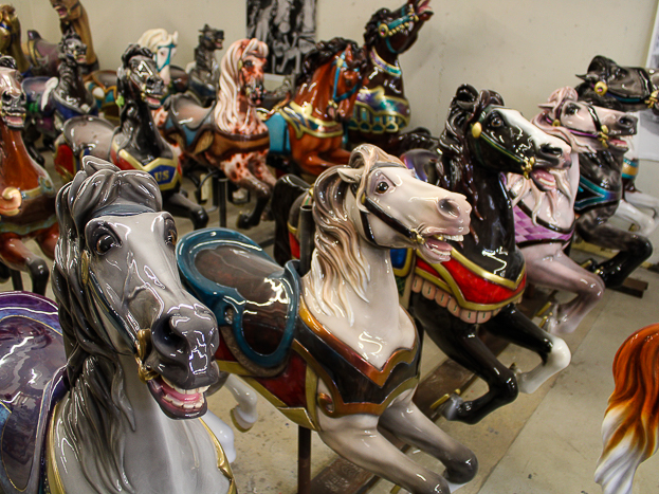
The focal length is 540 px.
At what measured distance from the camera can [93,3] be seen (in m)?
7.82

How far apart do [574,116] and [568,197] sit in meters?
0.61

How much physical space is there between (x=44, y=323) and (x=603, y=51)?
4.41 meters

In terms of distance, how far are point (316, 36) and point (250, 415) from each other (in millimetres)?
4723

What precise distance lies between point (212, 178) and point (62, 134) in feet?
3.39

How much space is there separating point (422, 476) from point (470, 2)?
4405 mm

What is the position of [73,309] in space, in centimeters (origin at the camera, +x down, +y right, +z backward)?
(9, -39, -83)

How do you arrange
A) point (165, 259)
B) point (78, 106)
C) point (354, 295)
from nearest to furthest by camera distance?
1. point (165, 259)
2. point (354, 295)
3. point (78, 106)

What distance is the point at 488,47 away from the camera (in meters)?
4.72

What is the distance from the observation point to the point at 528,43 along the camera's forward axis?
177 inches

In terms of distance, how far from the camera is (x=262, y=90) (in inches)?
144

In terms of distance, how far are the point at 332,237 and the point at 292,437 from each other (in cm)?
123

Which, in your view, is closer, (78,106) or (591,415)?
(591,415)

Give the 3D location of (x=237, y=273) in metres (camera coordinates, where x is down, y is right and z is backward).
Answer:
(0.08, -0.28, -1.67)

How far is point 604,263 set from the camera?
3.10m

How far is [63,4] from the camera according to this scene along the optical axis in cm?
635

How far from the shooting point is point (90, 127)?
350cm

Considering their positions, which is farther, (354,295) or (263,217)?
(263,217)

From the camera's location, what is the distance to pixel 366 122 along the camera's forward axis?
462 centimetres

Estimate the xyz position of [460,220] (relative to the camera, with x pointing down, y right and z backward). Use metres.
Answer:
(-0.07, 0.33, -1.34)

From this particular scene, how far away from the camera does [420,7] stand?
4.29 m

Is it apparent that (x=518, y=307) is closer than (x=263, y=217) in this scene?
Yes

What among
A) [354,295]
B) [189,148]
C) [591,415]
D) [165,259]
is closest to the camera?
[165,259]
